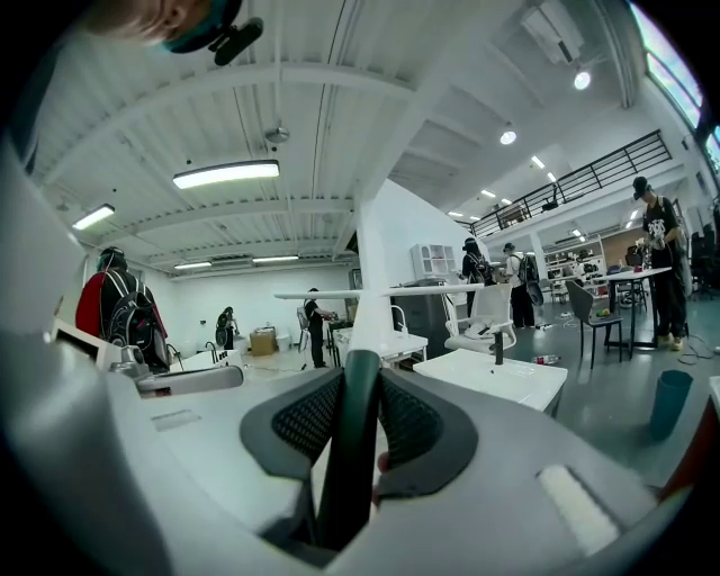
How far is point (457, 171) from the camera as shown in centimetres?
599.9

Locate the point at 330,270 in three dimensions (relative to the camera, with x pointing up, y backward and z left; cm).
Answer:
(51.3, -552.1, 105.2)

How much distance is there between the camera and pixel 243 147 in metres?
1.28

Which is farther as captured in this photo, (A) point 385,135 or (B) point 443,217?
(B) point 443,217

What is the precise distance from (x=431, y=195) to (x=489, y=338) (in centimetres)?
822.6

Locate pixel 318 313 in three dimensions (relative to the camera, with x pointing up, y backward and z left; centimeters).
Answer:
(-50.2, -304.5, 79.3)

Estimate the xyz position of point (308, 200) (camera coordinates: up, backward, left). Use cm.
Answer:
(138.4, -251.6, 86.3)

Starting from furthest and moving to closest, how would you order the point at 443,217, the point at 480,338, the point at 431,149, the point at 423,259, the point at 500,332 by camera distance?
the point at 431,149 → the point at 443,217 → the point at 423,259 → the point at 480,338 → the point at 500,332

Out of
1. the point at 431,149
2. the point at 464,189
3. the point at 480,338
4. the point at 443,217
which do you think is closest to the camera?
the point at 480,338

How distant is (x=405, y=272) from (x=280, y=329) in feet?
13.26

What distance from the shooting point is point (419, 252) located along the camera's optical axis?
326.0 centimetres

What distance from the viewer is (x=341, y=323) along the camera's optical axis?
10.316 ft

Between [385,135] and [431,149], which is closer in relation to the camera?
[385,135]

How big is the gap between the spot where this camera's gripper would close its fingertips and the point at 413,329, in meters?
1.94

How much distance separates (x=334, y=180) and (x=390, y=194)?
1739 millimetres

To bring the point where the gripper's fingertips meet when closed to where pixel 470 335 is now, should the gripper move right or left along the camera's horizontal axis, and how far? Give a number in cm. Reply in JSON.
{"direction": "right", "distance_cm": 99.3}

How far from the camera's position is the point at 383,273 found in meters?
2.19

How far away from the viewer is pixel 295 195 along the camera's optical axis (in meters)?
2.35

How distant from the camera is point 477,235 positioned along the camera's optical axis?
616.5cm

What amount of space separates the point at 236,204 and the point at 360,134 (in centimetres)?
212.8

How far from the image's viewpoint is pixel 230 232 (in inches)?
120.67

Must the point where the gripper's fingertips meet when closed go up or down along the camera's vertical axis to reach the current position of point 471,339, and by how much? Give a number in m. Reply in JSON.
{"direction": "down", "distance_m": 0.410}

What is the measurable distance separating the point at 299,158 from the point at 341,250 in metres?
3.04

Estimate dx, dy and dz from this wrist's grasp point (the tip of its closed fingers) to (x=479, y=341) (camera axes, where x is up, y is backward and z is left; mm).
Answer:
(-398, -1077, -964)

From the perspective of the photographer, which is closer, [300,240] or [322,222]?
[322,222]

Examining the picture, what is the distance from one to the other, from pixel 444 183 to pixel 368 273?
7.51 meters

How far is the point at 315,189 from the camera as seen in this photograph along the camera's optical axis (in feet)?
7.56
